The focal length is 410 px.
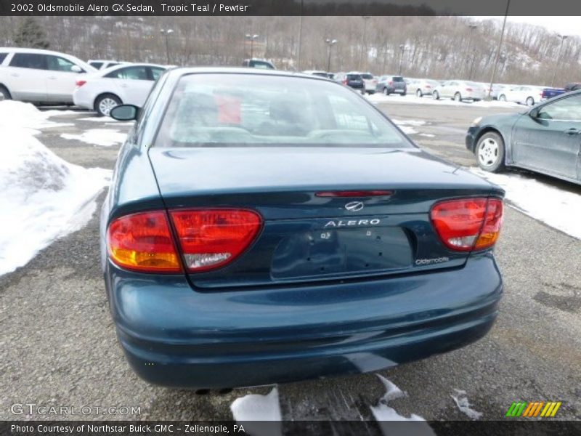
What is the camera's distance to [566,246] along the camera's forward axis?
12.9 ft

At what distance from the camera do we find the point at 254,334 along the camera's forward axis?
138 centimetres

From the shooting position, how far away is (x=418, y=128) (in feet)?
41.3

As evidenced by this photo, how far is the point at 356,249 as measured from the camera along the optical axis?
155cm

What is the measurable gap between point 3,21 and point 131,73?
147 ft

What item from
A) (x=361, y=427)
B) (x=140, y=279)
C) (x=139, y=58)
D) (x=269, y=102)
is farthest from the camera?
(x=139, y=58)

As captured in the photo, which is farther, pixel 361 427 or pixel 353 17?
pixel 353 17

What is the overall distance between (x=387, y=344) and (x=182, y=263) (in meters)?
0.82

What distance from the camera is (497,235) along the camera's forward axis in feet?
6.06

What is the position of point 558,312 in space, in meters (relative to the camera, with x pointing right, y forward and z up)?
(1.83, 2.80, -0.64)

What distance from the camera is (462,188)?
1.65m

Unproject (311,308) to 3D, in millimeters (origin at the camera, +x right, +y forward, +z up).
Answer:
(74, 1459, -322)

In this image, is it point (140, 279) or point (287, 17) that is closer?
point (140, 279)

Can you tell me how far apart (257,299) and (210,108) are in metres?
1.24

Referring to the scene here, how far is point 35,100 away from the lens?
1239cm

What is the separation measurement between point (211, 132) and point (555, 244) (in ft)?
11.8

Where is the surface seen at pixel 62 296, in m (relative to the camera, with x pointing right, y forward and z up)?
(-1.47, 2.64, -0.51)

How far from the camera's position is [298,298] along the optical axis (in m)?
1.47

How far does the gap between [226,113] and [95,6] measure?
18882 mm

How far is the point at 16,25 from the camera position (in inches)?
1642

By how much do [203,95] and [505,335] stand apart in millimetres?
2292

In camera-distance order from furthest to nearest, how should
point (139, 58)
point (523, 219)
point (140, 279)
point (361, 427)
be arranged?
1. point (139, 58)
2. point (523, 219)
3. point (361, 427)
4. point (140, 279)

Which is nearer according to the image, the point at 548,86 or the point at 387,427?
the point at 387,427
